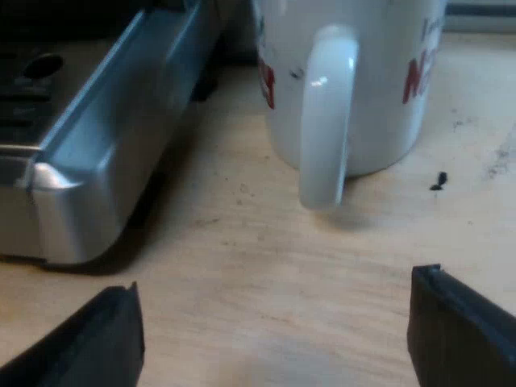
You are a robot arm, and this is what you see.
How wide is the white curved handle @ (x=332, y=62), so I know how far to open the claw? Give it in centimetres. 1.7
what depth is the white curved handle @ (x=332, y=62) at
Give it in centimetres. 16.8
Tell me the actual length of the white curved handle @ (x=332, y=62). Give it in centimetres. 6.9
